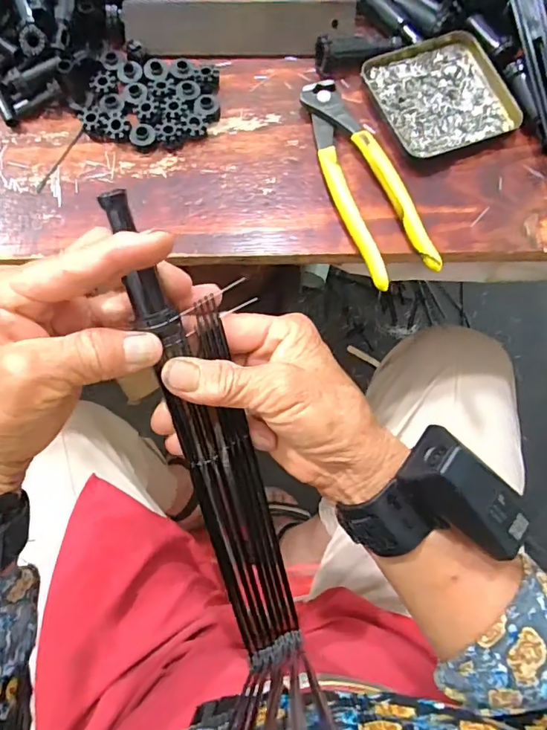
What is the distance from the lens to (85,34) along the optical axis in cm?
37.0

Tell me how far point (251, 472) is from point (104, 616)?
0.780 ft

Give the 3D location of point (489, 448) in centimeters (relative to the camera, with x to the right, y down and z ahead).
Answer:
(19.7, 7.6, 44.2)

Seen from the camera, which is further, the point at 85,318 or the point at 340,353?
the point at 340,353

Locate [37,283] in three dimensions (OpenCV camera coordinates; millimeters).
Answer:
(-103, -35, 211)

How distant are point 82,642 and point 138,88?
0.44 meters

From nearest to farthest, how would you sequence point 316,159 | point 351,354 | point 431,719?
point 431,719 → point 316,159 → point 351,354

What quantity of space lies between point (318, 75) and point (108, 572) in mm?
451

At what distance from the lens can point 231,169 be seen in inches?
14.06

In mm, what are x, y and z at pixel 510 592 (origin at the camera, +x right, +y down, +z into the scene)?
(123, 118, 251)

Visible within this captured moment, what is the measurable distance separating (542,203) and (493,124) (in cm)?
7.2

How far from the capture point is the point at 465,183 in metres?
0.36

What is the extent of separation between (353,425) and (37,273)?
0.16m

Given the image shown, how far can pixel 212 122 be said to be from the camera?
367 mm

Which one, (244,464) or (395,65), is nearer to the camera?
(244,464)

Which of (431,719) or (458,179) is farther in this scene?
(458,179)

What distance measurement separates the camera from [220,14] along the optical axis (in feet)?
1.26

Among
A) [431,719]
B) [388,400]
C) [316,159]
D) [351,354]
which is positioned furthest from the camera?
[351,354]

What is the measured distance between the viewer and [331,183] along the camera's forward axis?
1.138 ft

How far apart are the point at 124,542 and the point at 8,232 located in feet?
0.92

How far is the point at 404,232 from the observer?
0.34 m

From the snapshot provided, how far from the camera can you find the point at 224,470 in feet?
0.89

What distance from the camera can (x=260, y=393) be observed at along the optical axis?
0.785 feet
